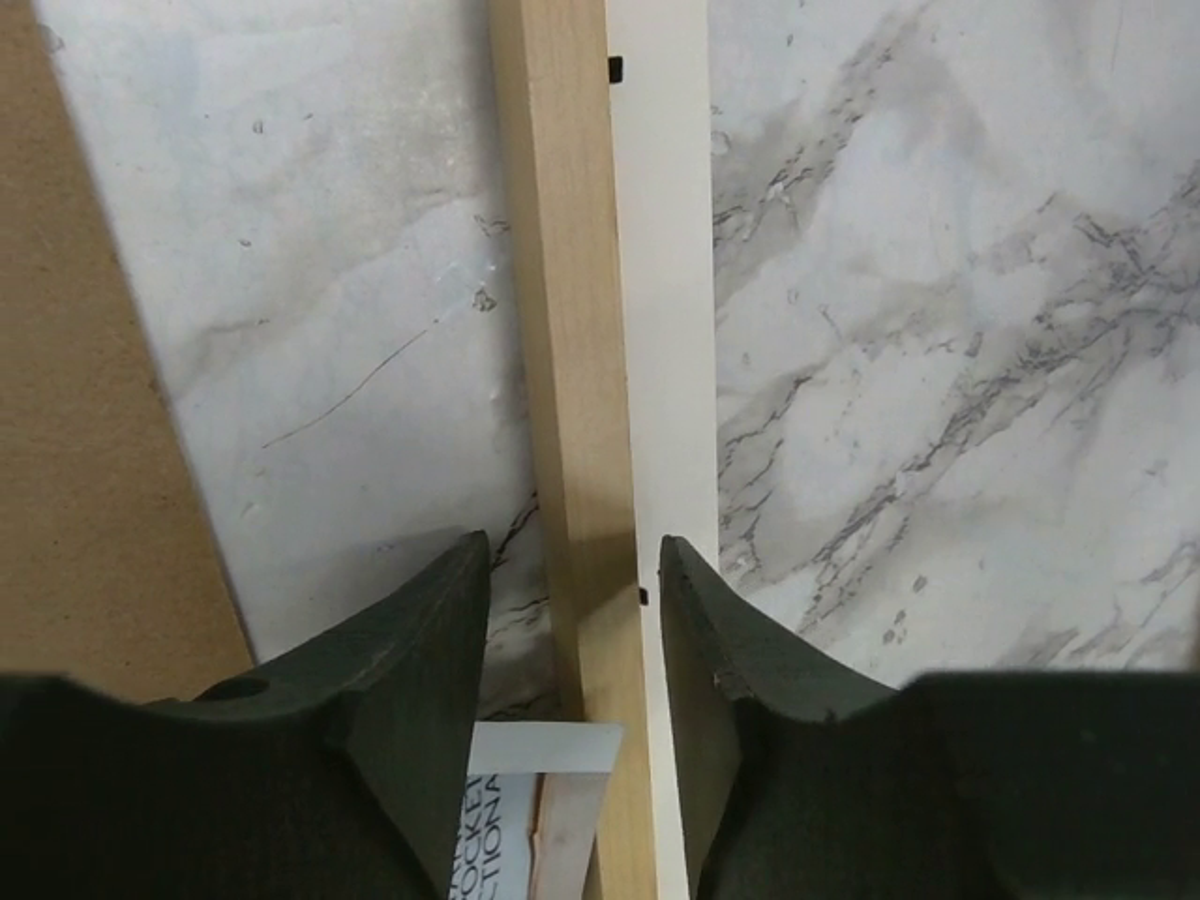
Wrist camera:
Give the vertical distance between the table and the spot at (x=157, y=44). Approximately 0.0 cm.
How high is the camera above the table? Approximately 13.7 cm.
